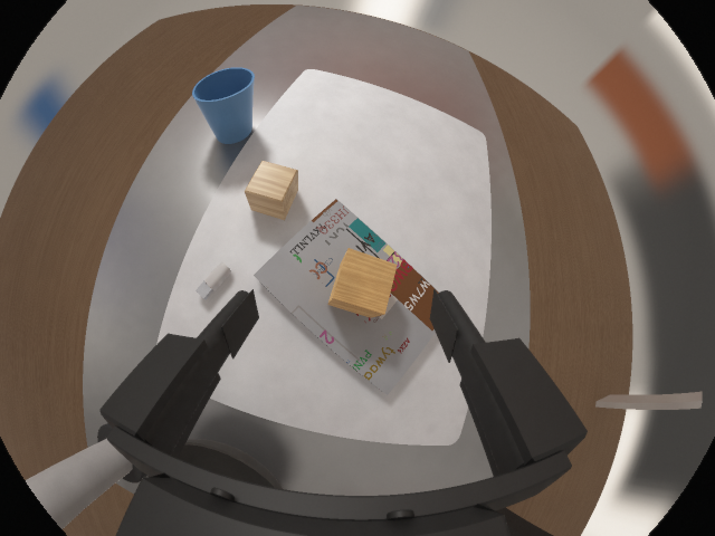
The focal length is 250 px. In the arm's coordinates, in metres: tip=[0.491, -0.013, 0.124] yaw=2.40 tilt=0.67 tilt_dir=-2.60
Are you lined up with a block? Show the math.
Block: pixel (362, 284)
Spot straight below the gripper: (322, 320)
Error right in the picture ≈ 0.032 m
Error up in the picture ≈ 0.030 m
Picture right, in the arm's axes = (cos(yaw), sin(yaw)) = (cos(2.40), sin(2.40)) = (-0.737, 0.675)
Picture up, in the arm's axes = (-sin(yaw), cos(yaw)) = (-0.675, -0.737)
Move = error right × picture right + error up × picture up = 0.032 × (-0.737, 0.675) + 0.030 × (-0.675, -0.737) = (-0.044, -0.001) m
Target = tip + move = (0.491, -0.013) + (-0.044, -0.001) = (0.447, -0.014) m
Distance to move = √((-0.044)² + (-0.001)²) = 0.044 m
Lined up (within 0.02 m)? 0.044 ≥ 0.02, so no
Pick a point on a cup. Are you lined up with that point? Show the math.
Cup: pixel (229, 109)
Spot straight below the gripper: (322, 320)
Error right in the picture ≈ -0.141 m
Error up in the picture ≈ 0.241 m
Picture right, in the arm's axes = (cos(yaw), sin(yaw)) = (cos(2.40), sin(2.40)) = (-0.737, 0.675)
Picture up, in the arm's axes = (-sin(yaw), cos(yaw)) = (-0.675, -0.737)
Move = error right × picture right + error up × picture up = -0.141 × (-0.737, 0.675) + 0.241 × (-0.675, -0.737) = (-0.059, -0.273) m
Target = tip + move = (0.491, -0.013) + (-0.059, -0.273) = (0.432, -0.286) m
Distance to move = √((-0.059)² + (-0.273)²) = 0.279 m
Lined up (within 0.02 m)? 0.279 ≥ 0.02, so no
